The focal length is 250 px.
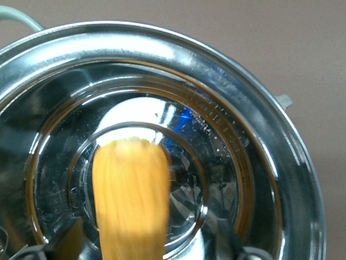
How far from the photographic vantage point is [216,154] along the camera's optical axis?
19.5cm

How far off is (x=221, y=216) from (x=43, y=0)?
11.45 inches

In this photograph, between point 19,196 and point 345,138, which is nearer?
point 19,196

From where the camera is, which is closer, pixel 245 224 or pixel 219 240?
pixel 219 240

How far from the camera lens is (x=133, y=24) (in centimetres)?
13.2

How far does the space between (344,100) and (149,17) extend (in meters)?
0.22

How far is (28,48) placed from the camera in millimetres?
137

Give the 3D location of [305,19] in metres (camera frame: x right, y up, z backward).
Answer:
(0.138, 0.115, -0.263)

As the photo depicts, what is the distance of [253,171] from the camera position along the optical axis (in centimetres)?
16.9

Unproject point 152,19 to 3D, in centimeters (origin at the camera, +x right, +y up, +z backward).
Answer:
(-2.2, 11.9, -26.9)

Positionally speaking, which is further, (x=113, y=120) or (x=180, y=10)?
(x=180, y=10)

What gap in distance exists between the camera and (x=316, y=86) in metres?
0.26

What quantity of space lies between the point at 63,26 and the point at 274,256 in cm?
18.0

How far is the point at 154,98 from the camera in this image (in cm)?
19.0

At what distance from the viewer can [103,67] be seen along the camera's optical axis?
15.6 centimetres

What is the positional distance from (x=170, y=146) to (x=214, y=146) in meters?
0.04

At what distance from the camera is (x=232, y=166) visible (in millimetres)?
188

